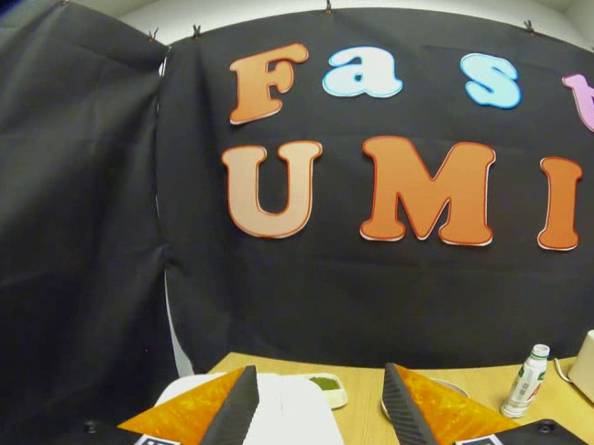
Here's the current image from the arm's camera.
- distance camera the spot at pixel (445,180)
- 69.3 cm
- How far are the spot at pixel (237,252) and the spot at pixel (531,168) from each other?
- 95.0 cm
- Guess how far the spot at pixel (113,205) is from the lens.
- 82.6 cm
